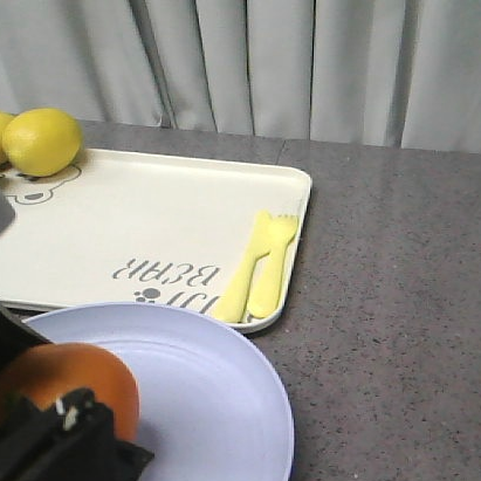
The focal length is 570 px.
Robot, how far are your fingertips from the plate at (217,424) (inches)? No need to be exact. ~10 inches
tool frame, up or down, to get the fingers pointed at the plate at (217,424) down
